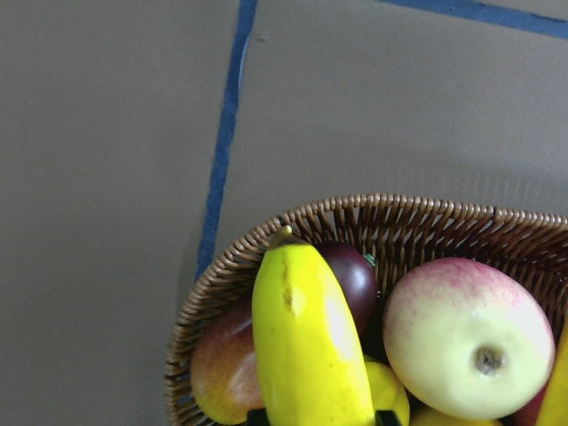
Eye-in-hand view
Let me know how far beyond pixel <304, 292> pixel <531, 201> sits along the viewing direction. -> Approximately 122 mm.
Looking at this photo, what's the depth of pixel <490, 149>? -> Approximately 257 mm.
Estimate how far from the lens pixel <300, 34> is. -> Approximately 253 mm.
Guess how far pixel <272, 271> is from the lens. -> Approximately 147 mm.
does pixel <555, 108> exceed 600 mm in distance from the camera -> No.
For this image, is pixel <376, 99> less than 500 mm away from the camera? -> Yes.
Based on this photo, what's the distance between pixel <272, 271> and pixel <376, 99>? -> Approximately 155 mm.
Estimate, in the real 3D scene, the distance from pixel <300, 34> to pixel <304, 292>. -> Approximately 178 mm.
